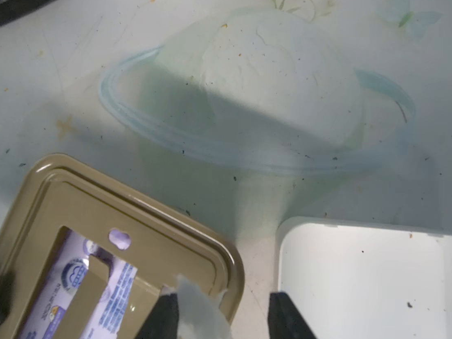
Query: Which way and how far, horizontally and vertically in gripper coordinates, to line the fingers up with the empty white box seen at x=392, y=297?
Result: right: 5.1 in, then down: 3.8 in
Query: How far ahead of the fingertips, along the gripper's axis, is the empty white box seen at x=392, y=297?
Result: 3.0 in
